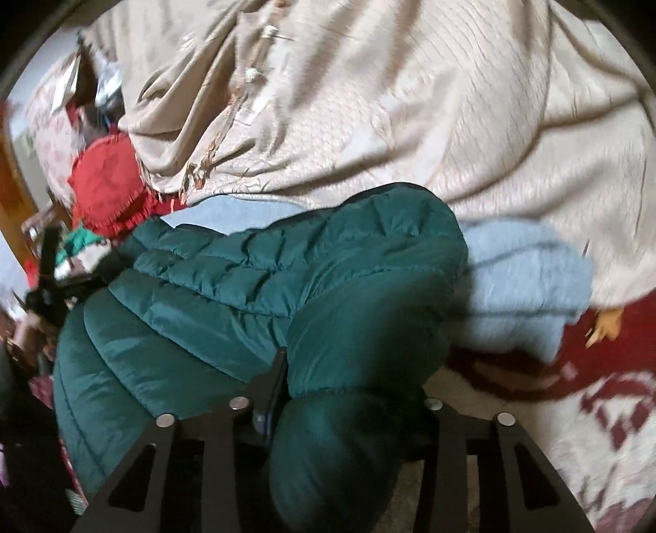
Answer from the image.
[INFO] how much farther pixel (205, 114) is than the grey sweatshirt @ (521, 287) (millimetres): 211
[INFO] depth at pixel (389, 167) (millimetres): 248
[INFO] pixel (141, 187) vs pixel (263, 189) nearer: pixel (263, 189)
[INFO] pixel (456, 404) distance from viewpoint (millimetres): 134
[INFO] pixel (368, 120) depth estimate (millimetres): 242
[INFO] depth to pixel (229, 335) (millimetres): 162
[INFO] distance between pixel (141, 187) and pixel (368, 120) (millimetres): 593
